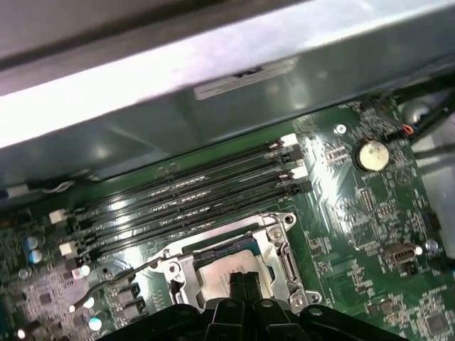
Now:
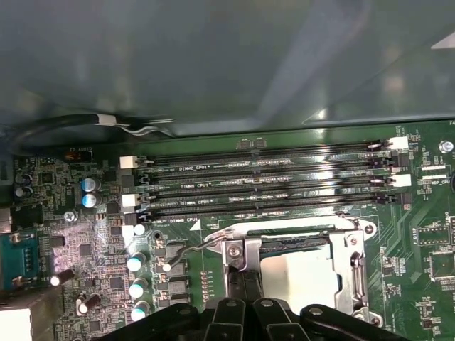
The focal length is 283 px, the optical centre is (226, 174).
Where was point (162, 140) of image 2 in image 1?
[89, 187]
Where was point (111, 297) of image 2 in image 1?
[79, 334]
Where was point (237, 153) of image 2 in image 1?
[156, 182]
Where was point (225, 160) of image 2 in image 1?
[147, 191]
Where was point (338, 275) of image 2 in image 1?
[268, 267]
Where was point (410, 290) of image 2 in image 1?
[339, 263]
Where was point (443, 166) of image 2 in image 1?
[343, 147]
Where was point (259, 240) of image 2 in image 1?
[192, 253]
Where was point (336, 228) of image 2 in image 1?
[259, 225]
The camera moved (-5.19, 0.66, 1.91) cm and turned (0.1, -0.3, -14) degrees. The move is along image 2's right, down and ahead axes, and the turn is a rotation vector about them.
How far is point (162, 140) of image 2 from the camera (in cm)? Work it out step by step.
In image 1: (89, 187)
Lens distortion: small
Without the rotation = (89, 187) rotated by (-0.1, 0.3, 14) degrees = (92, 154)
Parallax in x = 92 - 162 = -70 px
Pixels from centre = 92 - 226 = -134 px
Depth = (focal length * move right - pixels from centre * move ahead) / parallax = (283 * (-5.19) - (-134) * 1.91) / (-70) = (-1468.77 - (-255.94)) / (-70) = -1212.83 / (-70) = 17.3 cm
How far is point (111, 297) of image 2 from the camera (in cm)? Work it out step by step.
In image 1: (79, 334)
Lens distortion: small
Without the rotation = (79, 334) rotated by (-0.1, 0.3, 14) degrees = (46, 294)
Parallax in x = 46 - 111 = -65 px
Pixels from centre = 46 - 226 = -180 px
Depth = (focal length * move right - pixels from centre * move ahead) / parallax = (283 * (-5.19) - (-180) * 1.91) / (-65) = (-1468.77 - (-343.8)) / (-65) = -1124.97 / (-65) = 17.3 cm
